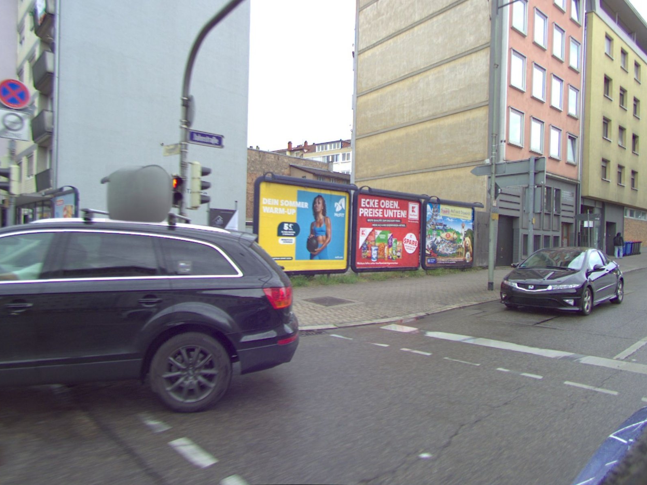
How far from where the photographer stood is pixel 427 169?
75.3ft

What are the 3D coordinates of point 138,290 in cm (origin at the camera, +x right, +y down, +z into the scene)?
(-162, 41, 344)

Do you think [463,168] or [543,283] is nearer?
[543,283]

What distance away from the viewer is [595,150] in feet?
87.6

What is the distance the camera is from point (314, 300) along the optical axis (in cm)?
979

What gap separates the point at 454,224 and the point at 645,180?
26065 mm

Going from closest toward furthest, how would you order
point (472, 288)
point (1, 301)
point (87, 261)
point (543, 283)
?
point (1, 301) < point (87, 261) < point (543, 283) < point (472, 288)

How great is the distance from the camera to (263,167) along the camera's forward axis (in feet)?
174

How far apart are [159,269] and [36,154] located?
22.8 metres

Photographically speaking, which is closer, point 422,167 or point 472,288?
point 472,288

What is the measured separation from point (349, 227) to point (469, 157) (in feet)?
34.5

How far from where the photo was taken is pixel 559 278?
906 centimetres

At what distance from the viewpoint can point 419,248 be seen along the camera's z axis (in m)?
16.2

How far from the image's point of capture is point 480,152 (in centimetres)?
2056

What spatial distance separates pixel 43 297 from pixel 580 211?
98.0 ft

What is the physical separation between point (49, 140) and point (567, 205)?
29.5 metres

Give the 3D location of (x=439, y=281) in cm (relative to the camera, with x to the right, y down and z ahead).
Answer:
(406, 133, 1440)

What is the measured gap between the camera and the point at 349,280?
1362 cm

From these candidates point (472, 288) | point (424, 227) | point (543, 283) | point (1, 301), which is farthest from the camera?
point (424, 227)

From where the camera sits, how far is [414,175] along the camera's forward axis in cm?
2370

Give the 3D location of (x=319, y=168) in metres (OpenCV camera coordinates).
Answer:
(-0.63, -10.67, 59.85)

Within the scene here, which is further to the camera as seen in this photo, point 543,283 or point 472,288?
point 472,288

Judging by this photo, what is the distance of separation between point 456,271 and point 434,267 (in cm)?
167
